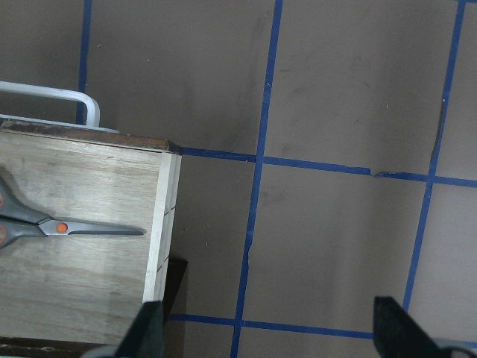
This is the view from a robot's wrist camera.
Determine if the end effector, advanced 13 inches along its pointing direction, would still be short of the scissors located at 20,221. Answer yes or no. no
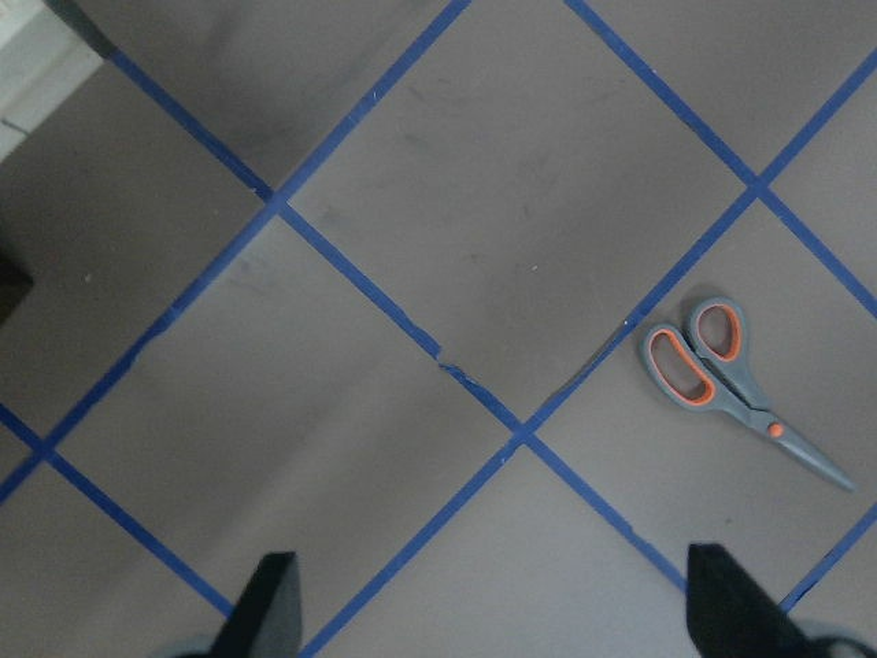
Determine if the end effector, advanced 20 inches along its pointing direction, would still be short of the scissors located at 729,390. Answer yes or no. no
